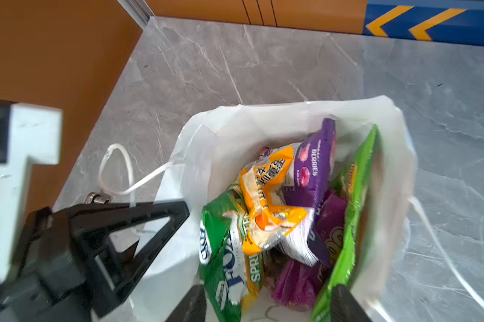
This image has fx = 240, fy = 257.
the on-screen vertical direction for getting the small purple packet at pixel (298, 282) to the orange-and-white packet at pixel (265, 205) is up
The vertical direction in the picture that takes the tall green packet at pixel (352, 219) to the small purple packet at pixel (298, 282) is down.
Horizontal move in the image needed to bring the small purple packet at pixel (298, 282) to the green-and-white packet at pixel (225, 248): left.
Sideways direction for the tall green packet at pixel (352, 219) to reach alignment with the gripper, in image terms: left.
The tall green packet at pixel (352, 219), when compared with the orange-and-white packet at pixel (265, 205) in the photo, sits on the right.
